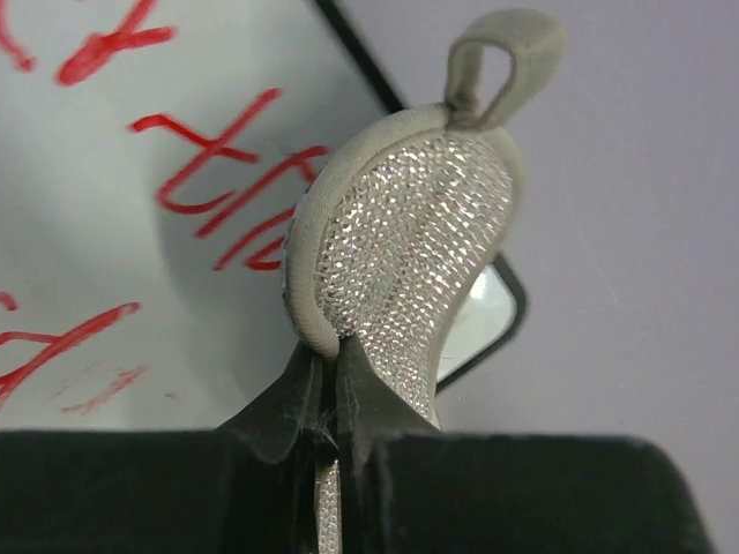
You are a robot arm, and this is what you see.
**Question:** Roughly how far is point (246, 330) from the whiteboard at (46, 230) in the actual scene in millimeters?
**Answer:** 64

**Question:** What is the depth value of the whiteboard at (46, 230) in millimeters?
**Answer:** 123

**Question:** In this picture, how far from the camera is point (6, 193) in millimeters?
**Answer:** 115

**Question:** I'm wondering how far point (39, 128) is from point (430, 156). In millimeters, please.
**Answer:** 95

